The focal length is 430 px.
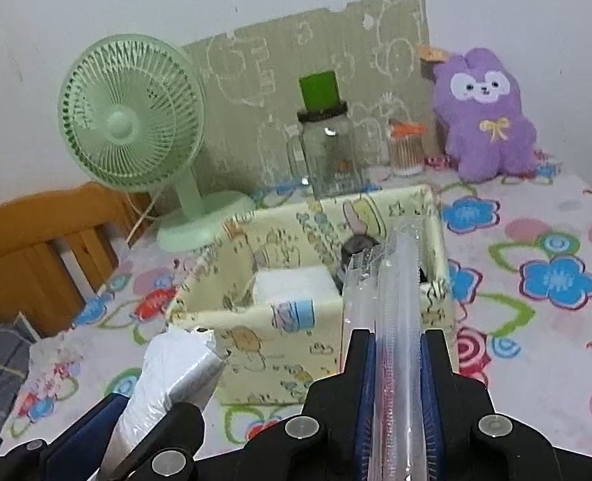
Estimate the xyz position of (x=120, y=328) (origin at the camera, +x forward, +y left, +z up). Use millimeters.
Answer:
(485, 218, -104)

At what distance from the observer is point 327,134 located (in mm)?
564

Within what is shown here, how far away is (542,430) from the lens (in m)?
0.22

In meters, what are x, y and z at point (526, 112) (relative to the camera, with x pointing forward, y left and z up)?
(0.636, -0.389, 0.225)

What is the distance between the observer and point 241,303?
387 mm

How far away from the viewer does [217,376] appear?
0.15 meters

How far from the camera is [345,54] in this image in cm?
64.1

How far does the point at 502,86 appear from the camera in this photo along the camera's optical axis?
0.54m

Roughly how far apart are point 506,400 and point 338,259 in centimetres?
20.2

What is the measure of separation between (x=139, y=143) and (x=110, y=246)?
41.9 centimetres

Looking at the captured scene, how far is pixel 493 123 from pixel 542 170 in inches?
4.01

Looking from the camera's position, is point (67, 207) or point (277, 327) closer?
point (277, 327)

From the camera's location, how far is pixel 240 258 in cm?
40.4

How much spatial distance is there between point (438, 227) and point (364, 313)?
0.581ft

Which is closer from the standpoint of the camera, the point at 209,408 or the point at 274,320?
the point at 274,320

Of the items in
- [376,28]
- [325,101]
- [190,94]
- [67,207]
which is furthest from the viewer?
[67,207]

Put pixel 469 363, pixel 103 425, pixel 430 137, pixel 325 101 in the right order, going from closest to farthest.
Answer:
pixel 103 425 < pixel 469 363 < pixel 325 101 < pixel 430 137

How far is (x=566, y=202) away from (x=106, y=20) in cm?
79.2

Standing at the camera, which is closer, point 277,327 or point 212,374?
point 212,374

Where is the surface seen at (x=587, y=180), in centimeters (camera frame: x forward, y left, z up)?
(67.2, -54.7, 11.6)

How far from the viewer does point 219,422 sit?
12.54 inches

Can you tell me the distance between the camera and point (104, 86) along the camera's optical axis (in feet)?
1.56

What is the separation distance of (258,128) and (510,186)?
0.42m
